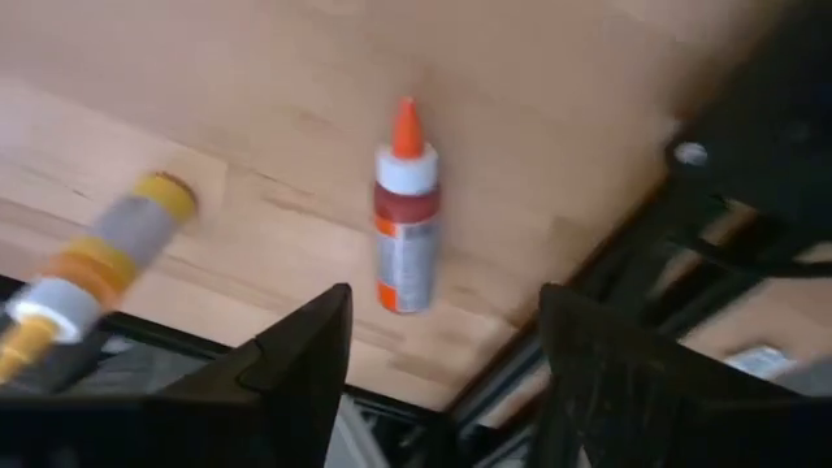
Moving the white ribbed cap located at (53, 299) over to the orange-capped food coloring bottle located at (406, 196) requires a horizontal shift in the frame to the right.
Vertical direction of the orange-capped food coloring bottle from the white ribbed cap located at (53, 299) in the frame: up
